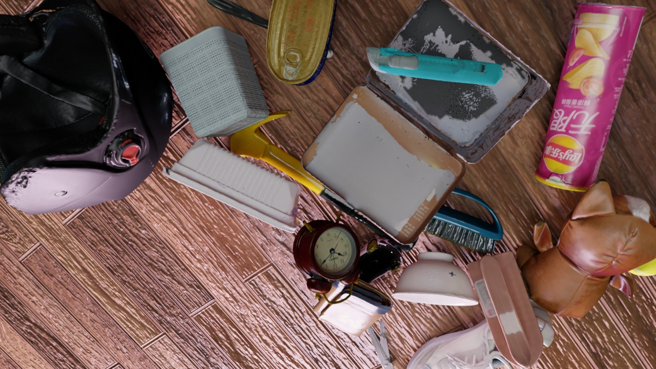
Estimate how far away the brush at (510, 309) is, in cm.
61.4
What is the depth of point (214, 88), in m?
0.551
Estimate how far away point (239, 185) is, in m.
0.572
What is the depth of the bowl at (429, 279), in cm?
66.4
